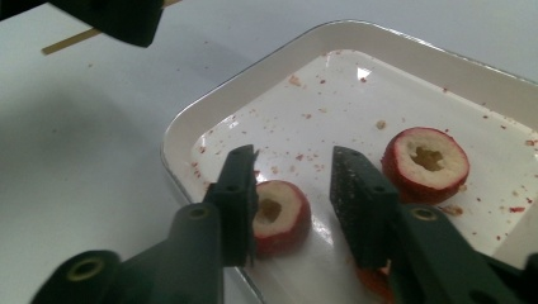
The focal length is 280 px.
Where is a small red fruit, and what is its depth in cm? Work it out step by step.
Pixel: (281, 224)
Edge pixels: (281, 181), (281, 252)
Apparent span = 252 − 181 = 71 px
True span ≈ 2.5 cm
Distance from the camera = focal length × true span ÷ apparent span = 280 × 2.5 ÷ 71 = 9.9 cm
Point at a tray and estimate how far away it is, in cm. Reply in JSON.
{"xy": [357, 82], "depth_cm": 16.3}
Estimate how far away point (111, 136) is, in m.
0.174
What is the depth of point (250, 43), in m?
0.212
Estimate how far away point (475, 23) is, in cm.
18.3
